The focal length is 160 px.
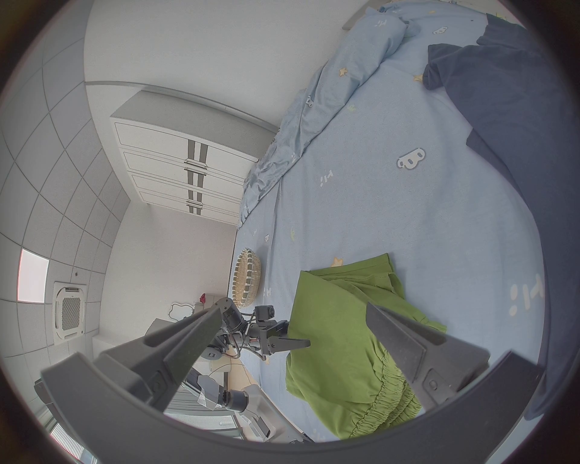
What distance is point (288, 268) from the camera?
0.475 metres

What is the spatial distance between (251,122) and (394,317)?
6.105 ft

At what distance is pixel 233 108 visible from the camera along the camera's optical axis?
4.145 feet

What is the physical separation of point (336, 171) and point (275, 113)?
4.744 feet

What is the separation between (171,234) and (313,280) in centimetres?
348.6

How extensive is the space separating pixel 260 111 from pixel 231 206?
4.112 feet

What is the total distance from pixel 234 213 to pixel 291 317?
2.169 metres

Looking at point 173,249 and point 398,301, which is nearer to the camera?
point 398,301

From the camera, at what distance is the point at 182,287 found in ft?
9.051

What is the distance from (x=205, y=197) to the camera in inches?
73.88

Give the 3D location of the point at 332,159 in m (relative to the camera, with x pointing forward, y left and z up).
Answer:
(0.405, -0.119, 0.205)

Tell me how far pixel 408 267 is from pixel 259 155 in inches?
56.51

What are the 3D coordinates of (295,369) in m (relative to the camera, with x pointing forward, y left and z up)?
(0.231, -0.011, -0.249)

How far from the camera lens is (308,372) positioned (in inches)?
8.68

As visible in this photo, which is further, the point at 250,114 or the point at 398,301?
the point at 250,114

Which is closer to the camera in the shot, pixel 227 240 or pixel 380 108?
pixel 380 108

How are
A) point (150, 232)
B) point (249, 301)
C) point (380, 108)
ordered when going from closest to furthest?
point (380, 108) < point (249, 301) < point (150, 232)

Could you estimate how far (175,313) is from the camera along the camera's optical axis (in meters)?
2.640

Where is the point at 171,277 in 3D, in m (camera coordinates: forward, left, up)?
(2.694, 2.419, -0.919)

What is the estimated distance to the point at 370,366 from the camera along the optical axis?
0.170m

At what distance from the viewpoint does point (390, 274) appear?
0.188m

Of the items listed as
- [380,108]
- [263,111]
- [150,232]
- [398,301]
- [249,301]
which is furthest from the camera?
[150,232]

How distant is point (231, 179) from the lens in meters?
1.579
